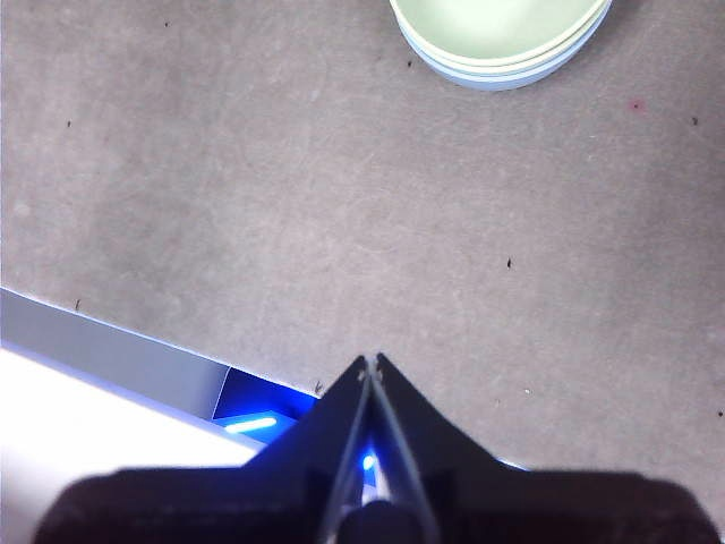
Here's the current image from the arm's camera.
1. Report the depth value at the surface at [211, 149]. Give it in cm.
41.3 cm
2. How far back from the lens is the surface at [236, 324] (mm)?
395 mm
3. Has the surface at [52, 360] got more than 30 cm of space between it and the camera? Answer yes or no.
Yes
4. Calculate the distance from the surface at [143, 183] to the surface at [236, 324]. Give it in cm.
14.5 cm
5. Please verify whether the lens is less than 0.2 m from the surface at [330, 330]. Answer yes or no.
No
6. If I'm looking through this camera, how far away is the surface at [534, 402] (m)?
0.341 m
